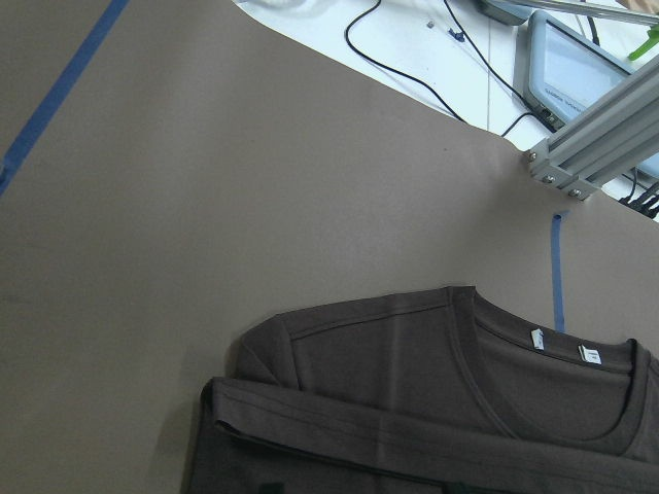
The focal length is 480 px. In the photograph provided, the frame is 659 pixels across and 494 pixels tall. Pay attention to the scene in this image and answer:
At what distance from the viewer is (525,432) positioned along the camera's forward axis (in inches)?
13.13

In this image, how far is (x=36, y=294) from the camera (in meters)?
0.247

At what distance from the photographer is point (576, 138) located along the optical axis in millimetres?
406

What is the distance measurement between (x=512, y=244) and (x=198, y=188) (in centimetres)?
26.1

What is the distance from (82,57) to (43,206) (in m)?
0.114

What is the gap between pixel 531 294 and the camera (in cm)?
39.1

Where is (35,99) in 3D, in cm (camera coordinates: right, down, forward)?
(-17.9, -9.1, 29.0)

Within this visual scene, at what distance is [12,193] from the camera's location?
0.860 feet

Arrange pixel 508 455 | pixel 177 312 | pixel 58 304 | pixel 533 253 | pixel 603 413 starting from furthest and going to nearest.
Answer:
pixel 533 253 → pixel 603 413 → pixel 508 455 → pixel 177 312 → pixel 58 304

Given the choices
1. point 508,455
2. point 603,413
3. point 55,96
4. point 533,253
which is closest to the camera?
point 55,96

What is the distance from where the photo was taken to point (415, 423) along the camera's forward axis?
30.1cm

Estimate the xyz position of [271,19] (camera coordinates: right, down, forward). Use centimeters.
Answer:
(-6.8, -26.7, 55.4)

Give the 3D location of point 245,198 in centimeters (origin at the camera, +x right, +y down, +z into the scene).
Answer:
(-5.6, -3.5, 32.0)

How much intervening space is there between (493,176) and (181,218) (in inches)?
11.00

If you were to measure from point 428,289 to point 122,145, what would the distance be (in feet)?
0.753

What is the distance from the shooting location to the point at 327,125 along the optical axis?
1.239ft

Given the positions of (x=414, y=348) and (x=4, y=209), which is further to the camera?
(x=414, y=348)

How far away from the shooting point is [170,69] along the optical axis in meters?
0.338

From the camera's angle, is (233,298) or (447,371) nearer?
(233,298)

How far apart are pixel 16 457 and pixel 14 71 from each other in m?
0.223

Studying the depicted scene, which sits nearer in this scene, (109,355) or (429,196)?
(109,355)

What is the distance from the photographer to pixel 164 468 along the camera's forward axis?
0.781 feet

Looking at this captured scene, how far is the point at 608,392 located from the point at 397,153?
25.6cm
